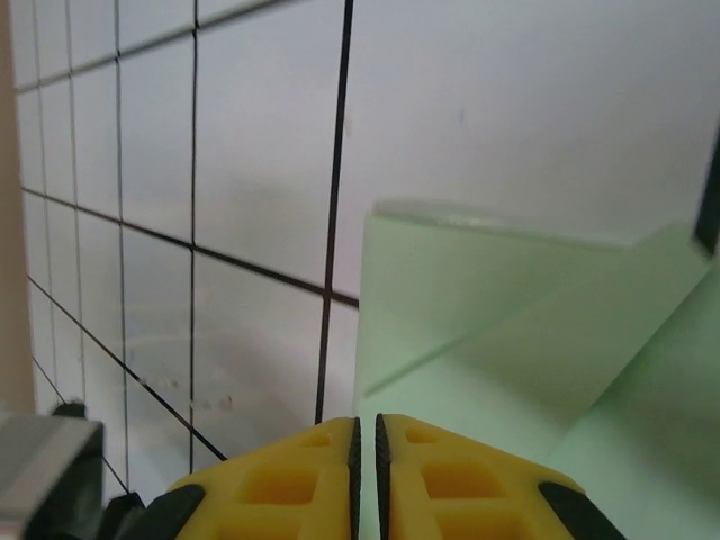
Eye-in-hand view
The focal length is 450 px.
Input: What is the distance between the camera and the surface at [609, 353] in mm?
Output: 94
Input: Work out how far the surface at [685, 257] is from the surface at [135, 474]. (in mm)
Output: 350
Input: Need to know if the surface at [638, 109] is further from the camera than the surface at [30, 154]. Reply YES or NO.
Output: NO
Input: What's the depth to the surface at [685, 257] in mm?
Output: 83
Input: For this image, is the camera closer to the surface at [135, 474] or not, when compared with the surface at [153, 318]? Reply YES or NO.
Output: NO
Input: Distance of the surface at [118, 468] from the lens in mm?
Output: 338
